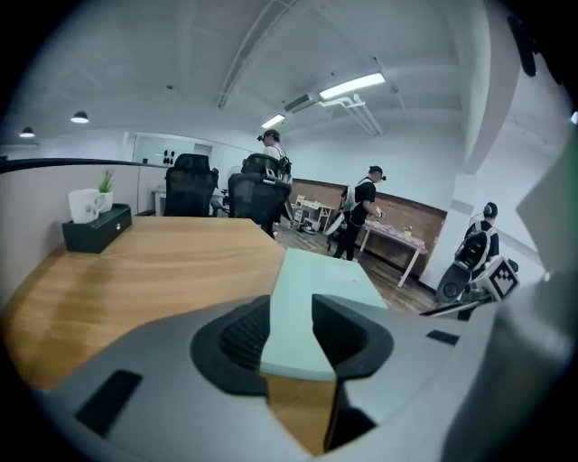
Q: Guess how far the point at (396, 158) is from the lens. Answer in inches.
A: 89 in
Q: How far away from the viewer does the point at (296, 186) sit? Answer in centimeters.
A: 487 cm
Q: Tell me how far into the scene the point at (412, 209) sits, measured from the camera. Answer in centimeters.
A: 212 cm
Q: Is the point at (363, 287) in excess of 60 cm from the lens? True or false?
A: false
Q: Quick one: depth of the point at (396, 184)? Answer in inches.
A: 91 in
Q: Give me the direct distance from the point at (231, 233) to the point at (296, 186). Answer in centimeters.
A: 464 cm
